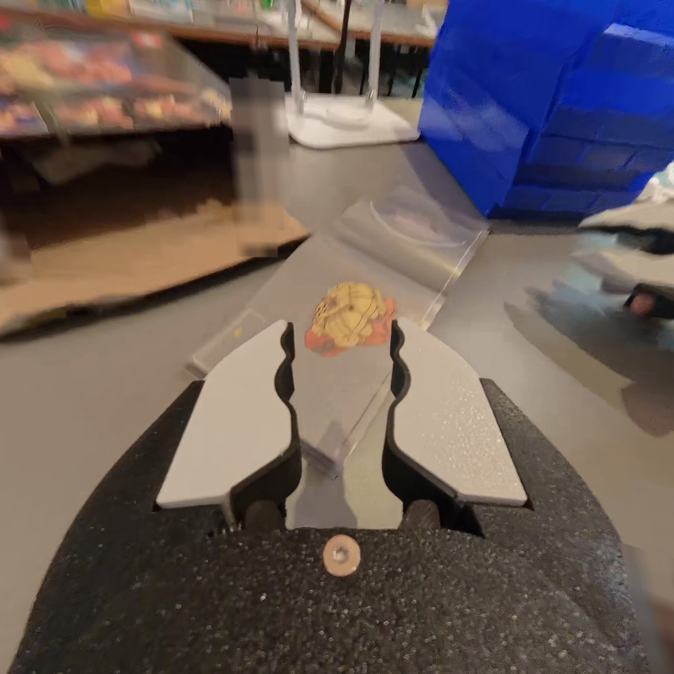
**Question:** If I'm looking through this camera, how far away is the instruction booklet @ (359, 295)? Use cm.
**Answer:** 25.0 centimetres.

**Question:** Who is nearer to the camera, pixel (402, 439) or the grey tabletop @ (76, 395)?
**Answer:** Pixel (402, 439).

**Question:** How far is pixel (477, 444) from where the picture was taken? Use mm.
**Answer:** 71 millimetres.

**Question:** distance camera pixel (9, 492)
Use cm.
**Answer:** 16.3 centimetres.

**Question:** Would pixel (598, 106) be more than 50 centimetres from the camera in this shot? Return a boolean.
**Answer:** False

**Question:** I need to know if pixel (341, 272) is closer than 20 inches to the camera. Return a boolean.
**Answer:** True

